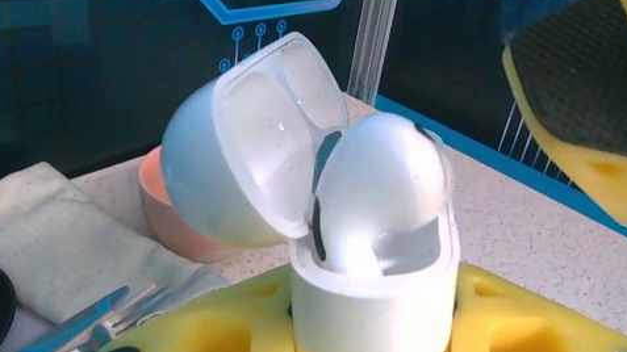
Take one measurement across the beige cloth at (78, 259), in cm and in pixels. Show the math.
Real size ≈ 8.8 cm
Opposite edges: (43, 315), (107, 215)
Size in pixels = √((107 − 43)² + (315 − 215)²) = 119 px
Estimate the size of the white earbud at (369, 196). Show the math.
Real size ≈ 2.0 cm
Opposite edges: (318, 250), (430, 135)
Size in pixels = √((430 − 318)² + (250 − 135)²) = 161 px
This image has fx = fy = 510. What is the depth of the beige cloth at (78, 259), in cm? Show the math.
Depth = focal length × real size / size in pixels = 510 × 8.8 / 119 = 37.7 cm
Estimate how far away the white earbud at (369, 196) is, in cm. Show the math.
Depth = focal length × real size / size in pixels = 510 × 2.0 / 161 = 6.3 cm
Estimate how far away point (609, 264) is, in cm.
55.6
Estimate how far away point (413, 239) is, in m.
0.060
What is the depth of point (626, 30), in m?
0.068
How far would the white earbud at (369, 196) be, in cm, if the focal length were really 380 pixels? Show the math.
Depth = focal length × real size / size in pixels = 380 × 2.0 / 161 = 4.7 cm
